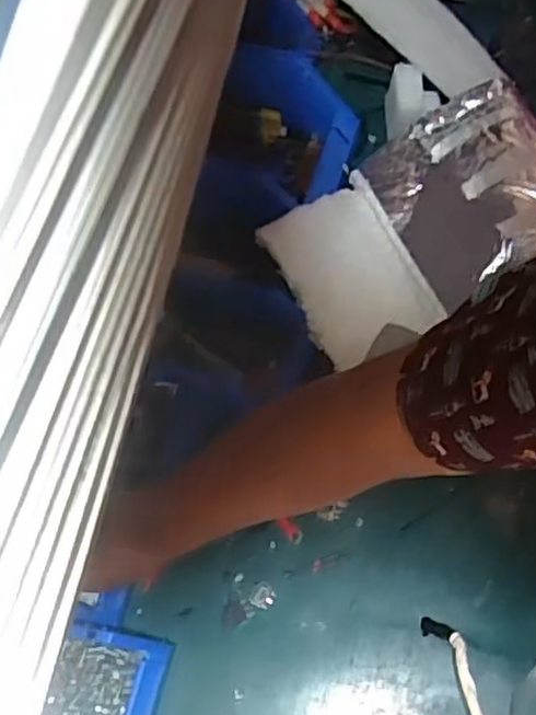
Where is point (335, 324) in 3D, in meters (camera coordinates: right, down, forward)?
(0.069, -0.031, 0.732)

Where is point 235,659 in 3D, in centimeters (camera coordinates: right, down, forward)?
(-3.0, 27.9, 65.3)

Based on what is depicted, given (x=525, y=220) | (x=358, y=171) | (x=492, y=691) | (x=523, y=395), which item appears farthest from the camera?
(x=358, y=171)

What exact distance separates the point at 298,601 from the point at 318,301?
0.961ft

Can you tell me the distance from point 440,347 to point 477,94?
534mm

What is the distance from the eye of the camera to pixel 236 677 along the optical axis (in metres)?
0.65

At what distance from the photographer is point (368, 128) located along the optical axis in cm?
89.2

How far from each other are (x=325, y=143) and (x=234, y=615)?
20.05 inches

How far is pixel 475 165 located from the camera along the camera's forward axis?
0.75 m

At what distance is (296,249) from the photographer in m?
0.75

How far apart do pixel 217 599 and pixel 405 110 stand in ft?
1.81

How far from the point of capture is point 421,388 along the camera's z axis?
36.6cm

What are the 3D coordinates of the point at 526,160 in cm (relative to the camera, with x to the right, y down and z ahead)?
(26.5, -19.9, 74.7)

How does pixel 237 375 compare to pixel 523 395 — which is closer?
pixel 523 395

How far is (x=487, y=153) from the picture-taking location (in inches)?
29.59

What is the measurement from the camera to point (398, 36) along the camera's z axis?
30.98 inches

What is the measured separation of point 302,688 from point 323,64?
71.1 centimetres

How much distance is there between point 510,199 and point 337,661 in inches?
18.69

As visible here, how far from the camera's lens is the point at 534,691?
1.989 feet

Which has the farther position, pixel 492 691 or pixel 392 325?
pixel 392 325

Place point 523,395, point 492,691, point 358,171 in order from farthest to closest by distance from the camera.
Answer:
point 358,171 → point 492,691 → point 523,395

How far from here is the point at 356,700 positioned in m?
0.63
